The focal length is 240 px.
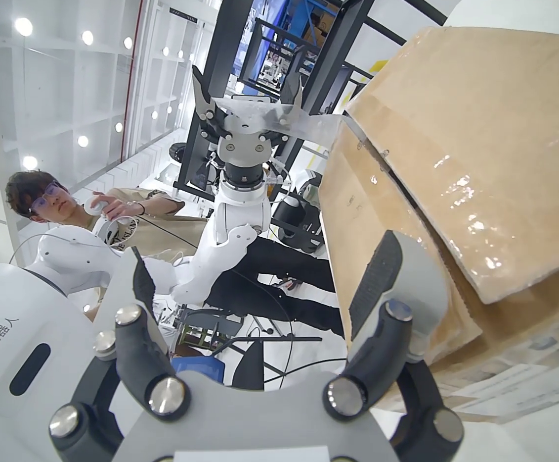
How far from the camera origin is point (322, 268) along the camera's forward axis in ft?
3.721

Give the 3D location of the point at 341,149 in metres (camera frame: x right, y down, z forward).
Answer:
(0.082, -0.104, 0.319)

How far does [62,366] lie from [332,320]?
995mm

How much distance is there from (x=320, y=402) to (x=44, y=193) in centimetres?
121.9

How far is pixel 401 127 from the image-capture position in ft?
0.681

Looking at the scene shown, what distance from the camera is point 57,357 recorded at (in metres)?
0.312

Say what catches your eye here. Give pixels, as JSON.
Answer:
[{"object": "tape", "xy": [315, 125]}]

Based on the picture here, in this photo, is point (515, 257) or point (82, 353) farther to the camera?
point (82, 353)

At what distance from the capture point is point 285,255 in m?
1.086

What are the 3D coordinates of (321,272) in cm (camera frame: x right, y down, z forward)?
(19.0, 21.0, 112.8)

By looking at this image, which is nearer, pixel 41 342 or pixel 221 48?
pixel 41 342

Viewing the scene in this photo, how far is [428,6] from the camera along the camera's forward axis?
0.611 metres

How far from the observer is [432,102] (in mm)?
188

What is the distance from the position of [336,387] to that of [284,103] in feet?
0.962

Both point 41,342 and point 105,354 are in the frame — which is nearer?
point 105,354

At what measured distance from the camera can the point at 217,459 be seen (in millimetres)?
46

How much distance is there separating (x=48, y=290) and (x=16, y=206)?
81.2 cm

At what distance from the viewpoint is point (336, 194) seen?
0.304 meters
